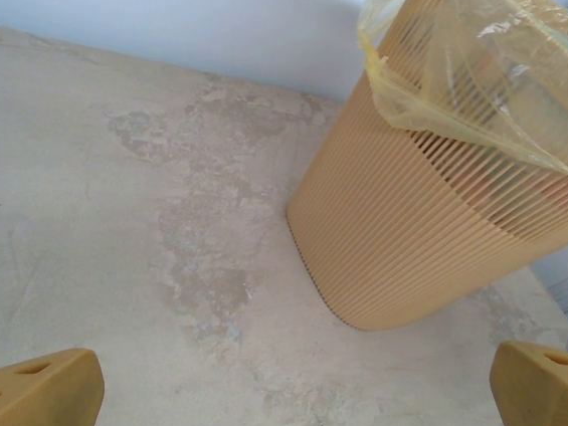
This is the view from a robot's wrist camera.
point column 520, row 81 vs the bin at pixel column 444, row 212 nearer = point column 520, row 81
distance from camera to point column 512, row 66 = 22.1 cm
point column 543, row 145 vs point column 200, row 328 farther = point column 200, row 328
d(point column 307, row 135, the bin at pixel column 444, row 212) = 35.1 cm
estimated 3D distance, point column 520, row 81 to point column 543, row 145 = 3.8 cm
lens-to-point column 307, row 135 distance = 60.6 cm
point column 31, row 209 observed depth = 34.1 cm
